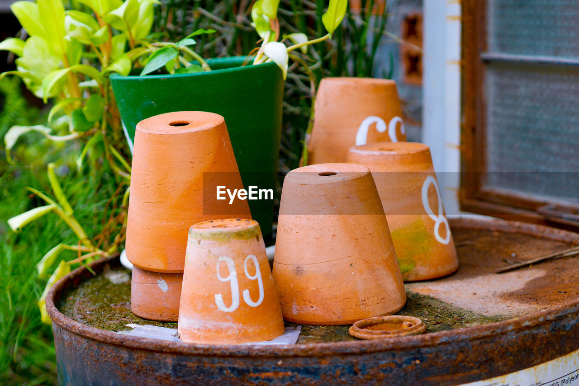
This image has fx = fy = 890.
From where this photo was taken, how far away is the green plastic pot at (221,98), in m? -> 0.955
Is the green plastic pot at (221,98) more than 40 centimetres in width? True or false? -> False.
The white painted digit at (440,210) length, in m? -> 0.076
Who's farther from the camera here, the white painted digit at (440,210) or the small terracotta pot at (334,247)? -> white painted digit
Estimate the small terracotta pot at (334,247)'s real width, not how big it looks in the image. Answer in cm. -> 11.3
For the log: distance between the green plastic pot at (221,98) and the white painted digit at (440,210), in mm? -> 274
